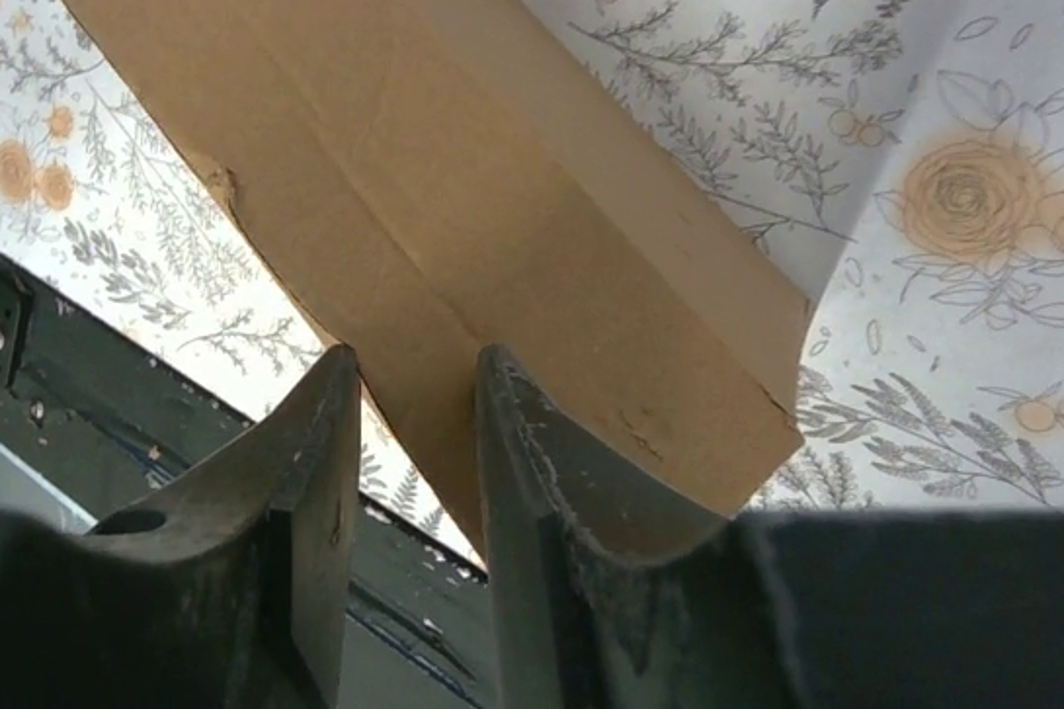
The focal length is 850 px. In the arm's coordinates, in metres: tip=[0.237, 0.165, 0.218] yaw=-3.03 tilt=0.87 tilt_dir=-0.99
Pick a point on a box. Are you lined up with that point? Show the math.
Box: at (459, 202)
Where the gripper would land if lowered vertically: (462, 334)
Offset right in the image ≈ -0.004 m
Offset up in the image ≈ 0.026 m
Image right, in the arm's axes = (cos(yaw), sin(yaw)) = (cos(-3.03), sin(-3.03)) = (-0.994, -0.111)
Image up, in the arm's axes = (-sin(yaw), cos(yaw)) = (0.111, -0.994)
Move = offset right × image right + offset up × image up = -0.004 × (-0.994, -0.111) + 0.026 × (0.111, -0.994) = (0.007, -0.025) m
Target = tip + move = (0.237, 0.165) + (0.007, -0.025) = (0.244, 0.140) m
Length of the move = √(0.007² + (-0.025)²) = 0.026 m
Lined up (within 0.02 m)? 0.026 ≥ 0.02, so no
